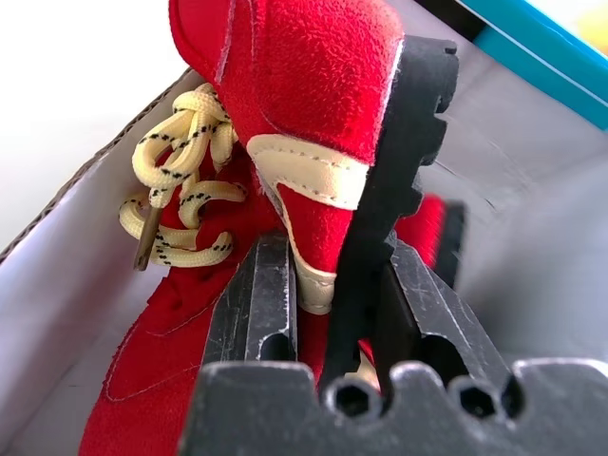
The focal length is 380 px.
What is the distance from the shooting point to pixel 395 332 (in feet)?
0.23

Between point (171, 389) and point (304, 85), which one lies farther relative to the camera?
point (171, 389)

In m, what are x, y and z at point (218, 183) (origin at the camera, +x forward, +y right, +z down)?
(0.103, -0.023, -0.012)

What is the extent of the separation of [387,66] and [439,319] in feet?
0.14

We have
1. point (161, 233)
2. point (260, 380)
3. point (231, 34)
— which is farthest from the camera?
point (161, 233)

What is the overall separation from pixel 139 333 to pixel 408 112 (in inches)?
3.64

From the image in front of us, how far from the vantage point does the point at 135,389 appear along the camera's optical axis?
0.10 metres

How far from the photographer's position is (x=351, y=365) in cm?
8.7

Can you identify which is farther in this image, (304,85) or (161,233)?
(161,233)

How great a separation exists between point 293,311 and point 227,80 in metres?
0.04

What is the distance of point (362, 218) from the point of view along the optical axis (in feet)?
0.23

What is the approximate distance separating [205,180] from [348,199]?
0.05 metres

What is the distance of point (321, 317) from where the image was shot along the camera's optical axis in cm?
8.0

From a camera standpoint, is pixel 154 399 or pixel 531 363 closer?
pixel 531 363

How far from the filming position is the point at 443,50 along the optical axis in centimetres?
6.8

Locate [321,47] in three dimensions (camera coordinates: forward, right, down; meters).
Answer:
(0.061, 0.003, -0.029)

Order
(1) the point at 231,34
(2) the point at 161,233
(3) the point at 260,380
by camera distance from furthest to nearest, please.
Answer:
1. (2) the point at 161,233
2. (1) the point at 231,34
3. (3) the point at 260,380

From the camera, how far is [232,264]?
10.5cm

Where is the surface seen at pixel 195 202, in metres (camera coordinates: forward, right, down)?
(0.103, -0.029, -0.006)

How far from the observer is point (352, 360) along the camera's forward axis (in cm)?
8.7

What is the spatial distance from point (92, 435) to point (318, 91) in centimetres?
10.0

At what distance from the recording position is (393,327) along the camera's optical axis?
0.07m
